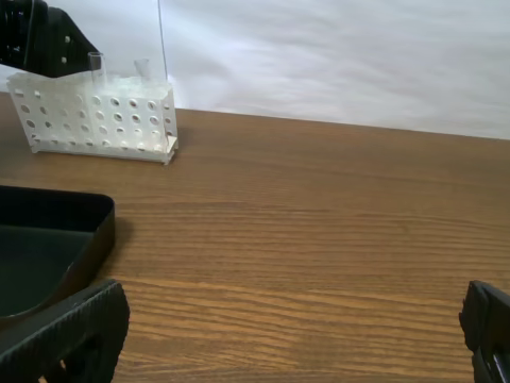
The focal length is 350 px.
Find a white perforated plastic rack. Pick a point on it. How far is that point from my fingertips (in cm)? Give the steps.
Where the fingertips would meet: at (294, 301), depth: about 9.9 cm
White perforated plastic rack: at (84, 117), depth: about 42.7 cm
Forward = object depth - fingertip depth = 42.7 - 9.9 = 32.8 cm
Right of the fingertips: about -25.8 cm
Down from the fingertips: about -12.6 cm
Total distance = sqrt(forward^2 + right^2 + down^2) = sqrt(32.8^2 + (-25.8)^2 + (-12.6)^2) = 43.6 cm
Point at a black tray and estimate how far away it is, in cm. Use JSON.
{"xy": [34, 234], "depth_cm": 33.1}
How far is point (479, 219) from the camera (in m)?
0.43
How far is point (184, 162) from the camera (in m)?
0.47
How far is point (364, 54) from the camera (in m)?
0.56
